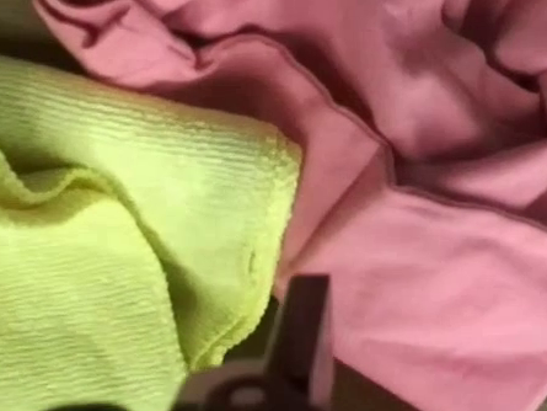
In camera coordinates, the surface at [323, 159] has a depth of 24.9 cm.
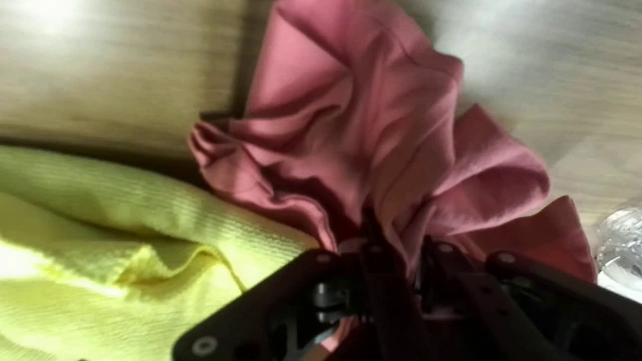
In camera coordinates, the surface at [93, 62] has a depth of 12.2 cm.
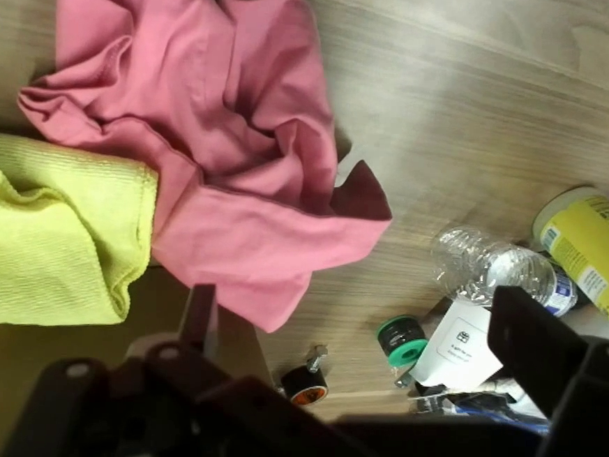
In camera coordinates, the surface at [432, 307] has a depth of 56.1 cm.
